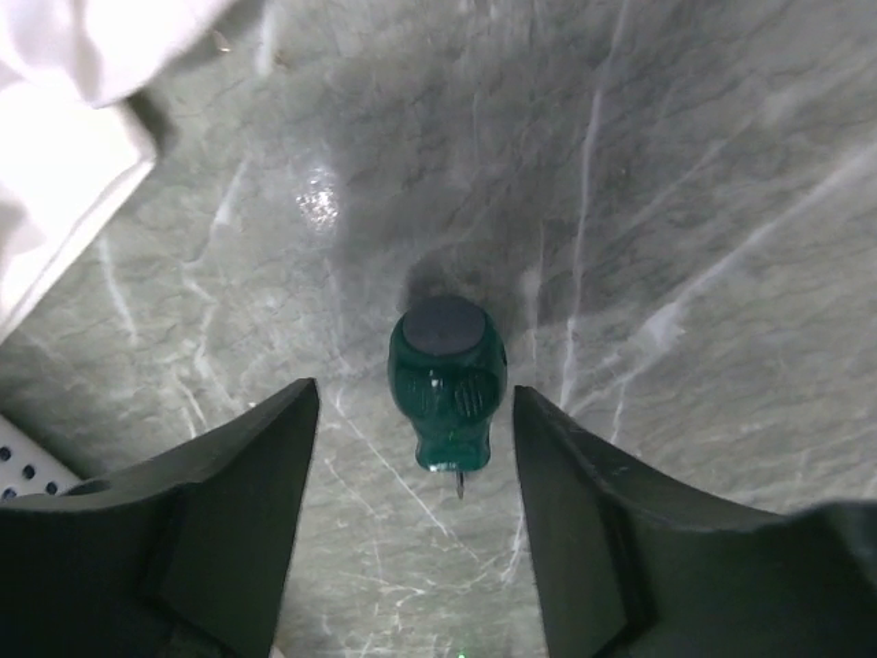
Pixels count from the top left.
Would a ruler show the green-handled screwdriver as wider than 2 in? no
